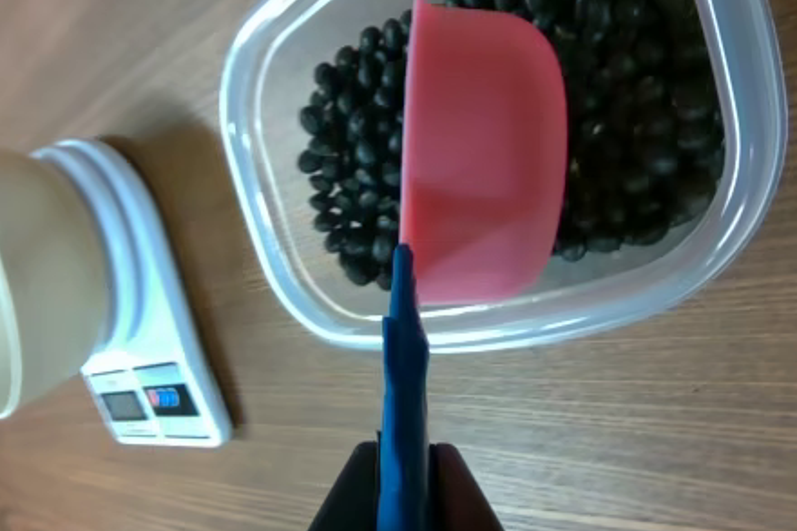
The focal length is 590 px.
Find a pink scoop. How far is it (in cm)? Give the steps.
Position in the image: (482, 165)
Edge pixels: (477, 302), (490, 14)
Apparent span = √((490 - 477)² + (302 - 14)²) = 288 px
Physical span ≈ 6.8 cm
Depth = focal length · physical span / apparent span = 590 · 6.8 / 288 = 13.9 cm
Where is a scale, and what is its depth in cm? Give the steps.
Position in the image: (149, 377)
Edge pixels: (66, 140), (172, 444)
Apparent span = √((172 - 66)² + (444 - 140)²) = 322 px
Physical span ≈ 21.4 cm
Depth = focal length · physical span / apparent span = 590 · 21.4 / 322 = 39.2 cm
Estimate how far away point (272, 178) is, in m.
0.21
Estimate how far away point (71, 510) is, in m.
0.62
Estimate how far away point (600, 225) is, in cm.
16.7
